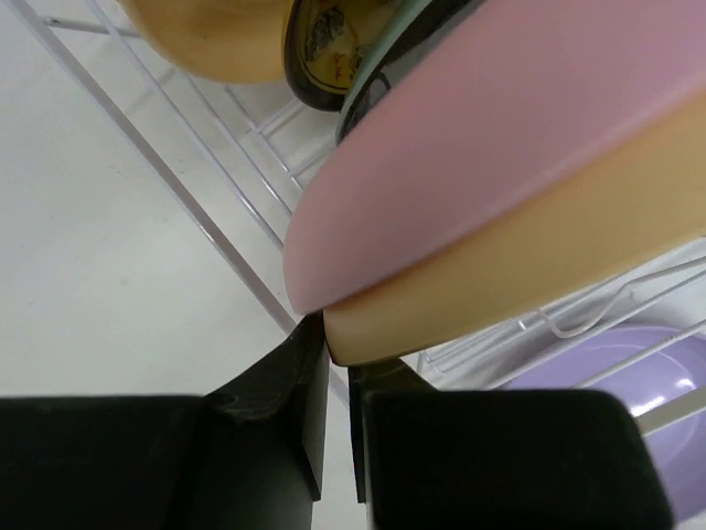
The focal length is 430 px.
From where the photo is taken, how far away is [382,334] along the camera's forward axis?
3.65 inches

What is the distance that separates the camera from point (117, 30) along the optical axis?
0.248 metres

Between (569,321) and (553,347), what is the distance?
0.070ft

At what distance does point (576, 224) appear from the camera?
65 mm

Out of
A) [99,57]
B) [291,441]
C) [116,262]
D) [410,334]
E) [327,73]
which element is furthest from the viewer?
[116,262]

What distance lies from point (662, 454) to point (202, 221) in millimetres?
384

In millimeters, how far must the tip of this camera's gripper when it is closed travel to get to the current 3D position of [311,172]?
151

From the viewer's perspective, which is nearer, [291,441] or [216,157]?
[291,441]

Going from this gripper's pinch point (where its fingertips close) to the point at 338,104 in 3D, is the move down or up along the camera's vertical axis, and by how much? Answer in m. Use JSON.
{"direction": "up", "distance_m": 0.083}

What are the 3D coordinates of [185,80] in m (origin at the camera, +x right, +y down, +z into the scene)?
(-0.102, -0.115, 0.257)

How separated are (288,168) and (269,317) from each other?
0.362ft

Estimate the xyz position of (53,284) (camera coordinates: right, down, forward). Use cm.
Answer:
(-22.6, 1.0, 31.9)

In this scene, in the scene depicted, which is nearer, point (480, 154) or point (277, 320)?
point (480, 154)

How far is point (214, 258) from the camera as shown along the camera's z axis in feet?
0.995

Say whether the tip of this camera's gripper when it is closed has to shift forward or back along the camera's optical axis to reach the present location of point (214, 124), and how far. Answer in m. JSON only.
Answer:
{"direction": "forward", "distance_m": 0.118}

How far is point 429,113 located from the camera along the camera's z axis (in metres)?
0.071

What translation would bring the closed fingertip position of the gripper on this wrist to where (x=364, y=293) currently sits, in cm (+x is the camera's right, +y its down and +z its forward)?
(0.8, -1.1, -5.3)

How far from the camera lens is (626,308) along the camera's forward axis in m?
0.296

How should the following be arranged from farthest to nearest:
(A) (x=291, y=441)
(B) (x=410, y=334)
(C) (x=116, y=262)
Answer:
(C) (x=116, y=262) > (B) (x=410, y=334) > (A) (x=291, y=441)

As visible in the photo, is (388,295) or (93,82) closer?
(388,295)

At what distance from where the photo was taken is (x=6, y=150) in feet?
0.926

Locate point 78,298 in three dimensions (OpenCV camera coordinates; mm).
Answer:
(-209, 21, 323)

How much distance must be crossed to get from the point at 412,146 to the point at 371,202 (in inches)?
0.54

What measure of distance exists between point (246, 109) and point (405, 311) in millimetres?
219

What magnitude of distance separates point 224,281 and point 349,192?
9.55 inches

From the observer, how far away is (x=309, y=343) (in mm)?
109

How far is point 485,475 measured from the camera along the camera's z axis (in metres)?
0.030
